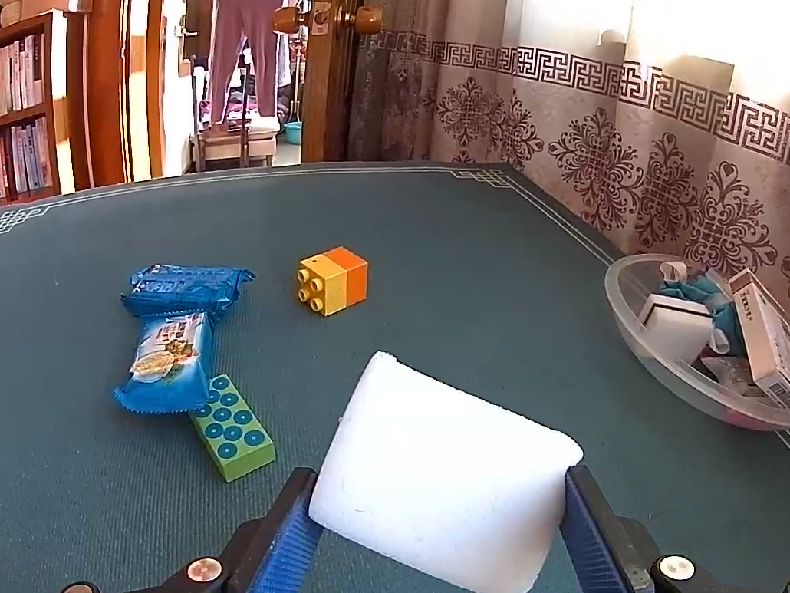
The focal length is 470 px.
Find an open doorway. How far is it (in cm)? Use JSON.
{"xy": [250, 44], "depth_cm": 205.0}
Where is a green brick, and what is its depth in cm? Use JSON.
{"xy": [232, 427], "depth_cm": 21.5}
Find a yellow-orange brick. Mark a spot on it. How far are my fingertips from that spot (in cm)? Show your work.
Where the fingertips would meet: pixel (443, 474), depth: about 13.1 cm
Yellow-orange brick: pixel (334, 279), depth: about 31.5 cm
Forward = object depth - fingertip depth = 31.5 - 13.1 = 18.4 cm
Right of the fingertips: about -7.5 cm
Down from the fingertips: about -8.4 cm
Total distance = sqrt(forward^2 + right^2 + down^2) = sqrt(18.4^2 + (-7.5)^2 + (-8.4)^2) = 21.6 cm
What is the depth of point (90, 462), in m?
0.20
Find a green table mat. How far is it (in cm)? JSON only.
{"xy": [58, 504], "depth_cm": 17.2}
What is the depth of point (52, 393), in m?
0.23
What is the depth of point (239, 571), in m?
0.07
